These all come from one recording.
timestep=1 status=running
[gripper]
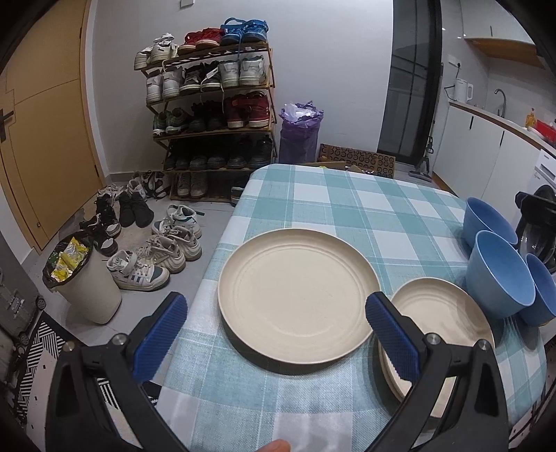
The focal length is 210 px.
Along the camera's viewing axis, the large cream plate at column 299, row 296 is 25.5 centimeters out.
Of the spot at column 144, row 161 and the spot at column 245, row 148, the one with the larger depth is the spot at column 144, row 161.
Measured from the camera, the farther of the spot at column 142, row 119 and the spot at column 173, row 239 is the spot at column 142, row 119.
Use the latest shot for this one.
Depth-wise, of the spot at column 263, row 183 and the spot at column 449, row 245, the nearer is the spot at column 449, row 245.
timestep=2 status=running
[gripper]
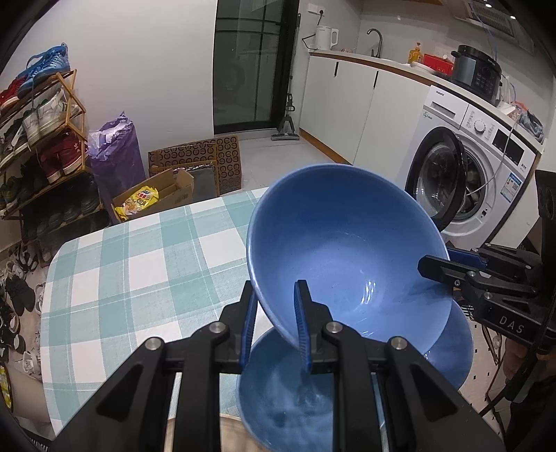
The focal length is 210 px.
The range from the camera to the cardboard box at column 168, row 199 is 70.8 centimeters.
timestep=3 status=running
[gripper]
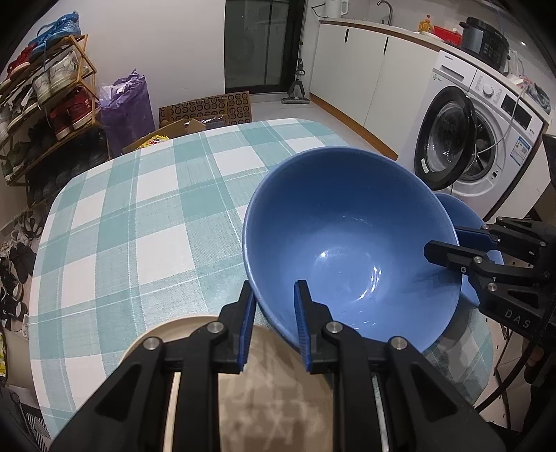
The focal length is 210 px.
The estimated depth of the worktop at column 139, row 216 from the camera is 27.6 centimeters.
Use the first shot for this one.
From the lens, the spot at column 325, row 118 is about 108.6 centimeters away.
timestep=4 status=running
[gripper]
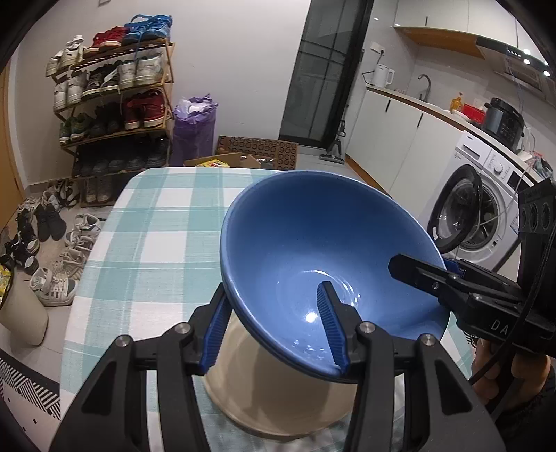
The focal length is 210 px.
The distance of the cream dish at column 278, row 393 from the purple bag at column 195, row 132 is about 94.0 centimeters.
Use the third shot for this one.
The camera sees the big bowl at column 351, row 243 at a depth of 20.4 centimeters.
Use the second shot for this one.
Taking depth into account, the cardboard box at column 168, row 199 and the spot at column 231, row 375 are 65.9 centimeters apart.
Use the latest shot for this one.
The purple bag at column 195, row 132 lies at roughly 80.9 centimeters from the camera.
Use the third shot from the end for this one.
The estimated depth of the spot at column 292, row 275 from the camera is 18.4 centimeters.
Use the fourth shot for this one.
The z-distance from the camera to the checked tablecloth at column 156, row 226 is 35.8 centimeters.
